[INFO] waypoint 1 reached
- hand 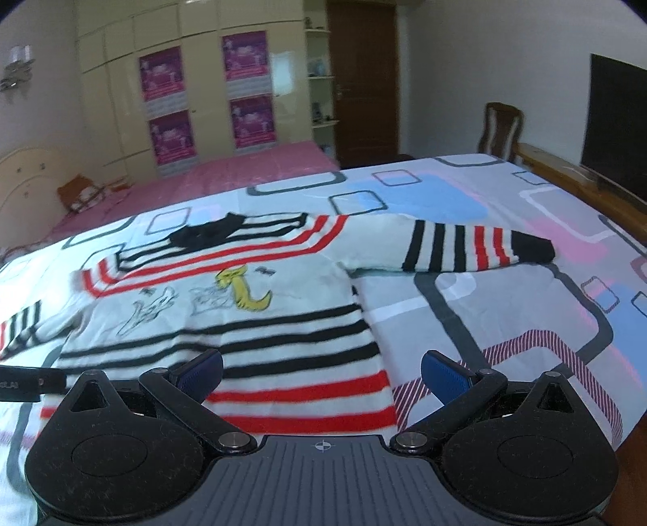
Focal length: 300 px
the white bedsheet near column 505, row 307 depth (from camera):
0.3 meters
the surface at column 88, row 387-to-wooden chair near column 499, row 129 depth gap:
1.8 meters
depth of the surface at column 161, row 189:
1.7 meters
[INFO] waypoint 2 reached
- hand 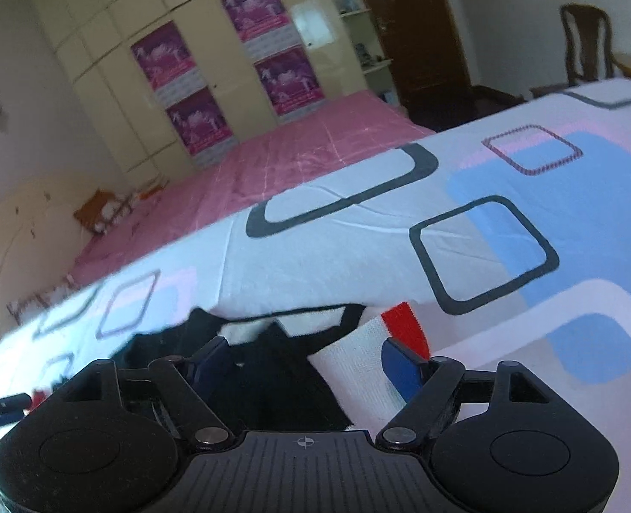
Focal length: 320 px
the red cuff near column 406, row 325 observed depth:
0.2 meters
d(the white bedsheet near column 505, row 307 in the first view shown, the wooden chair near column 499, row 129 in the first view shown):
2.3 meters
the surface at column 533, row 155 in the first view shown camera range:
1.5 meters
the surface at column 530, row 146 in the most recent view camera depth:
0.3 meters
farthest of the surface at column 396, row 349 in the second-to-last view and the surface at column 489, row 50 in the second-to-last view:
The surface at column 489, row 50 in the second-to-last view
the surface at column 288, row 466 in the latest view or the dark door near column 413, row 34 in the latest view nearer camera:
The surface at column 288, row 466 in the latest view
